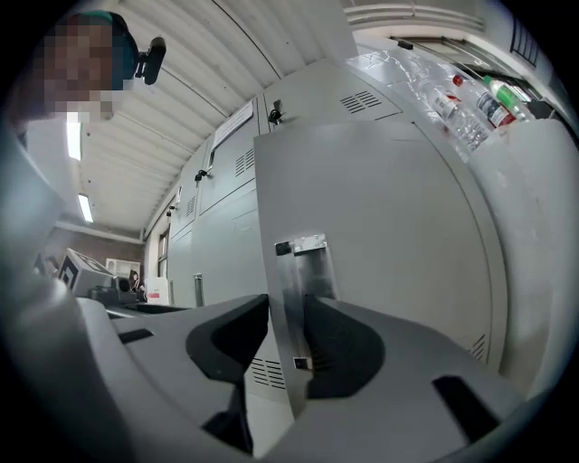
**Question:** So how far is the spot at pixel column 264, row 348 from the spot at pixel column 192, row 136? Report lengths in millimeters. Just the number.
**Answer:** 2142

**Question:** Who's farther from the camera here, the spot at pixel column 335, row 119 or the spot at pixel column 173, row 216?
**Answer:** spot at pixel column 173, row 216

**Question:** Which is farther away in this picture, the spot at pixel column 190, row 197 or the spot at pixel column 338, row 112?
**Answer:** spot at pixel column 190, row 197

